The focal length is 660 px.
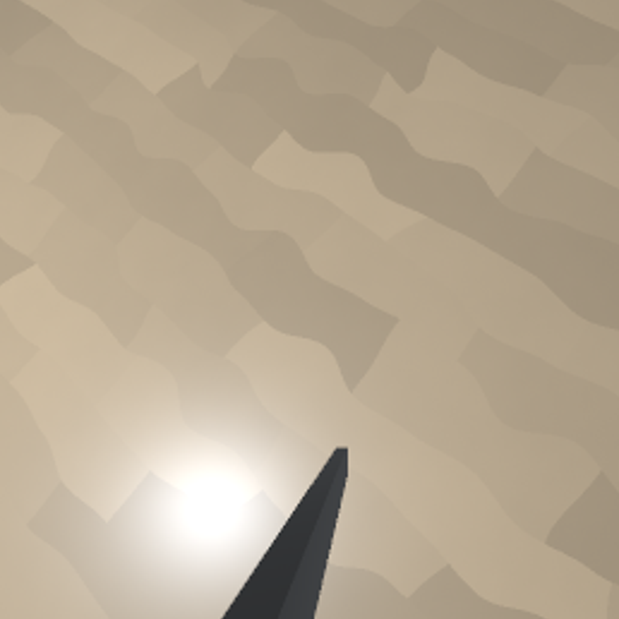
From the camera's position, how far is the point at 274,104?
0.36 metres

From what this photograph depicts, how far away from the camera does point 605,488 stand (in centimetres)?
23.2

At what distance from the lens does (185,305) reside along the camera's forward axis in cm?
32.6

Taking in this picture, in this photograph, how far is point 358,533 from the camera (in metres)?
0.26

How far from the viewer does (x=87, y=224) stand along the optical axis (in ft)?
1.20

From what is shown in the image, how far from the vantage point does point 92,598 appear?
11.34 inches

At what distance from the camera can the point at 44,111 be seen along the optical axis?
16.30 inches
